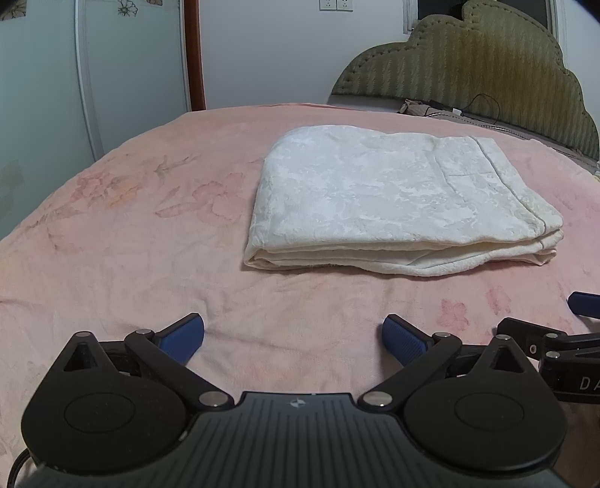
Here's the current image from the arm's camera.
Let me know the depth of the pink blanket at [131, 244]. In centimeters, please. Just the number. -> 20.9
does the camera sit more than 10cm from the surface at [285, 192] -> yep
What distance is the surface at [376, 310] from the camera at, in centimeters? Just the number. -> 15.4
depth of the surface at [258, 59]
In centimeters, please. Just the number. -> 127.9
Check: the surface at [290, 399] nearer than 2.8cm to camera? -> nope
